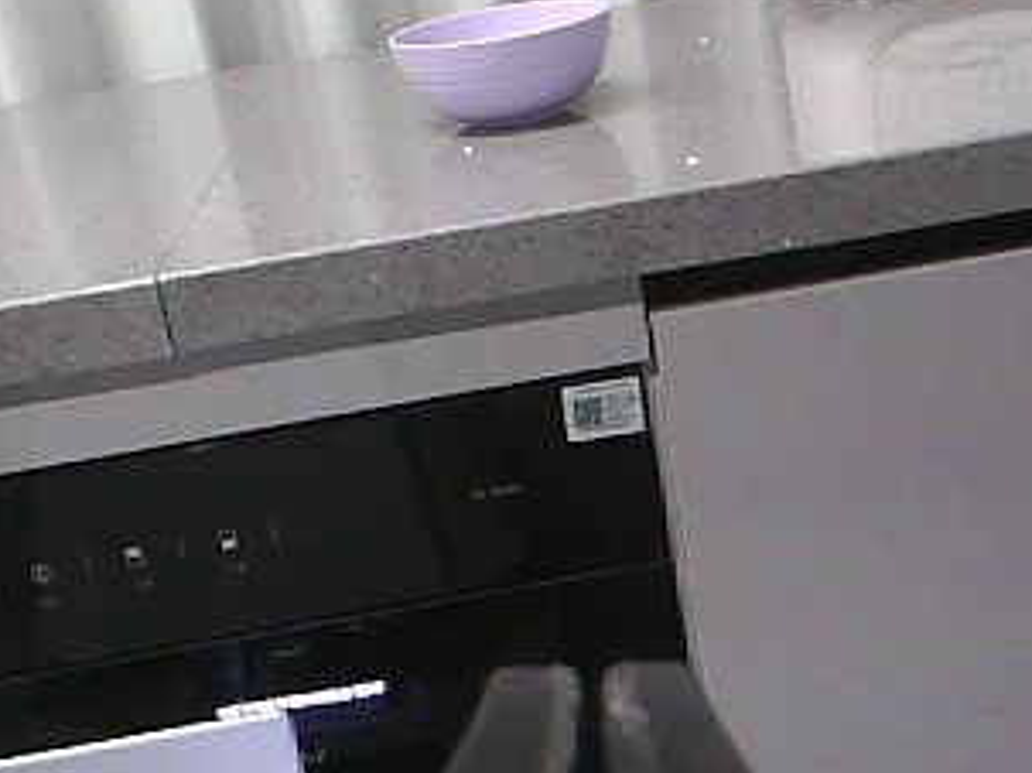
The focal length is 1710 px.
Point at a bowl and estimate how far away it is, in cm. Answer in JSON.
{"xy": [500, 63], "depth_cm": 96.6}
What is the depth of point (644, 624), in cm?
91.4
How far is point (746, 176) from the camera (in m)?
0.822
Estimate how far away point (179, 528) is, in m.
0.874
